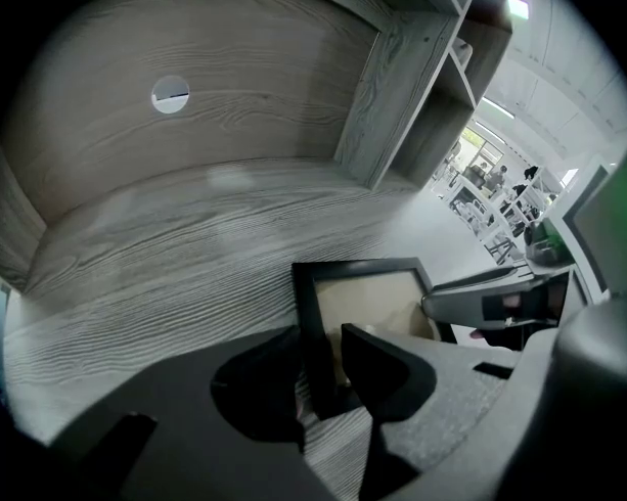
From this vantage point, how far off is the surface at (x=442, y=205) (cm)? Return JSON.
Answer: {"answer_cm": 36.2}
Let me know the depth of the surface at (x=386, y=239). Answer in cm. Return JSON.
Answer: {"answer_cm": 19.0}
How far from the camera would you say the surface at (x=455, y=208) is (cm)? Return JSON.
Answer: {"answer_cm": 232.9}
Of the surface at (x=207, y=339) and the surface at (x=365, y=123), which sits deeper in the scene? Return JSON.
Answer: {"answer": "surface at (x=365, y=123)"}
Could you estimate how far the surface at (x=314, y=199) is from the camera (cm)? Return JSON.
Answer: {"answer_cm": 20.3}
